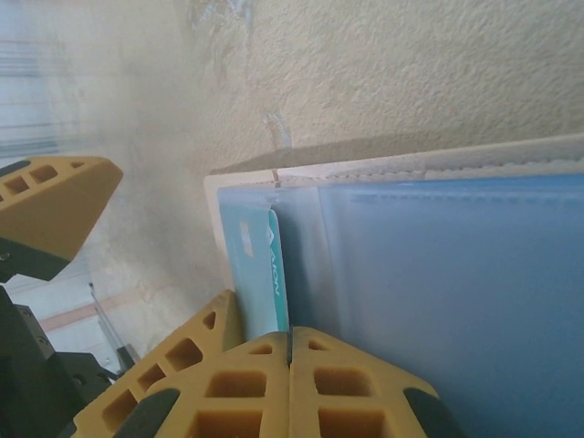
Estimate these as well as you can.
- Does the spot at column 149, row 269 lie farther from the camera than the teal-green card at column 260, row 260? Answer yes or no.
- yes
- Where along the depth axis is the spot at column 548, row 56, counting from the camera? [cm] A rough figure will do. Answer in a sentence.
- The spot at column 548, row 56 appears at a camera distance of 5cm.
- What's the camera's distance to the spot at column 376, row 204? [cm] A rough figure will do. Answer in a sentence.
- Along the camera's viewing axis, the spot at column 376, row 204 is 8cm out.
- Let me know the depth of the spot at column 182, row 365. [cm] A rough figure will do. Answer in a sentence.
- The spot at column 182, row 365 has a depth from the camera of 12cm.
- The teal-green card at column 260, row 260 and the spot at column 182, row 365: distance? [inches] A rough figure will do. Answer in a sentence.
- The distance from the teal-green card at column 260, row 260 to the spot at column 182, row 365 is 2in.
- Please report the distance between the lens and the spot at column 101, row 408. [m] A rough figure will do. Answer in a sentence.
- The camera is separated from the spot at column 101, row 408 by 0.11m.
